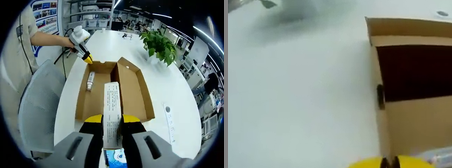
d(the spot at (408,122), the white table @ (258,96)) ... 28 cm
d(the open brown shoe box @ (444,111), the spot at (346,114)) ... 15 cm
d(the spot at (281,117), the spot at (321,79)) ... 10 cm
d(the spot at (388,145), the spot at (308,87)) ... 20 cm
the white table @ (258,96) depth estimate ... 30 cm
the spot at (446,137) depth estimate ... 17 cm
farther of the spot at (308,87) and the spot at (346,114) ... the spot at (308,87)
